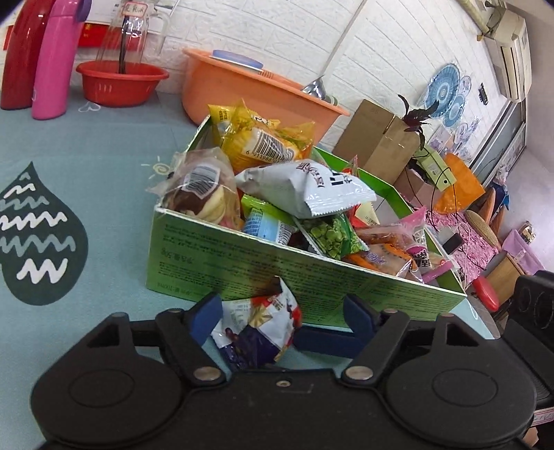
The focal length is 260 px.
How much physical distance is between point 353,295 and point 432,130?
1.296m

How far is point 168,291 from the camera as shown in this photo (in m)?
0.150

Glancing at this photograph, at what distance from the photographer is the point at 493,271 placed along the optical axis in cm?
181.7

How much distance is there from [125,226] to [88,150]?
134 mm

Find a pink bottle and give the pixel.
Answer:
(59, 59)

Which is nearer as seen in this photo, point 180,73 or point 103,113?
point 103,113

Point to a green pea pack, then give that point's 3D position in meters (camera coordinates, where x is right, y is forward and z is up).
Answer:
(329, 235), at (0.031, 0.172, 0.001)

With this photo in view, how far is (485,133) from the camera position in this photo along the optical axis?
1.395 m

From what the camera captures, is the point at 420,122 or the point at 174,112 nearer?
the point at 174,112

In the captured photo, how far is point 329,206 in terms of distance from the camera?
0.154 meters

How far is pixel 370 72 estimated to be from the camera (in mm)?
665

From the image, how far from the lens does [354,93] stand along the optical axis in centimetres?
70.9

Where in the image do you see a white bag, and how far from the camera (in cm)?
(312, 187), 15.0 cm

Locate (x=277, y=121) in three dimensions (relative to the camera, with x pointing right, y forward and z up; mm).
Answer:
(-7, 272, 131)

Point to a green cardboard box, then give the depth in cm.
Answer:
(242, 256), 13.2 cm

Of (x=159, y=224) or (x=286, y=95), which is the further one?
(x=286, y=95)

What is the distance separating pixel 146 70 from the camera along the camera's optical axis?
0.373m

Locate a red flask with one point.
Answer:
(21,52)

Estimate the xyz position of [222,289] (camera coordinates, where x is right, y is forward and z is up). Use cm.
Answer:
(-3.7, 15.0, -3.2)

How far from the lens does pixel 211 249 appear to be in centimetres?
12.7

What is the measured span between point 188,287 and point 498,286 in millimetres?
2599

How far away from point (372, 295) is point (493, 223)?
131.07 inches

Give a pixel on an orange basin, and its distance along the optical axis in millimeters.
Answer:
(249, 93), 333 millimeters
